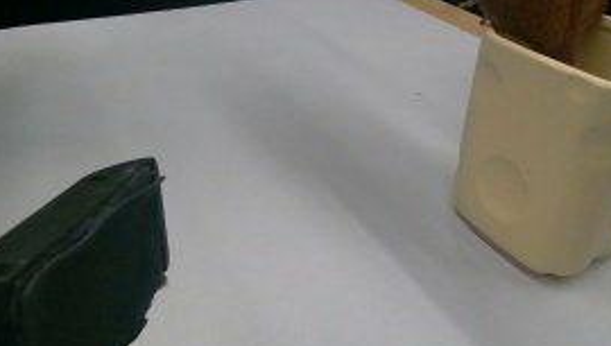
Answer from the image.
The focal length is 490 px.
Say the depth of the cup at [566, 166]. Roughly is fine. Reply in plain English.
Roughly 20cm.
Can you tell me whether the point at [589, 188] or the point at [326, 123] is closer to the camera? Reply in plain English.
Looks like the point at [589, 188].
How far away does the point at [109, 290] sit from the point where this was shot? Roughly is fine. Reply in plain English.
Around 7cm.
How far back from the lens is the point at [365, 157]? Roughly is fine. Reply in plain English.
About 33cm from the camera.
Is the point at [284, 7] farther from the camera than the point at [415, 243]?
Yes.
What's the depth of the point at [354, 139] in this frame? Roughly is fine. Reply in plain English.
Roughly 34cm from the viewpoint.
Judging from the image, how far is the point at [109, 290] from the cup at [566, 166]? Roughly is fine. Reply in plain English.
My estimate is 18cm.
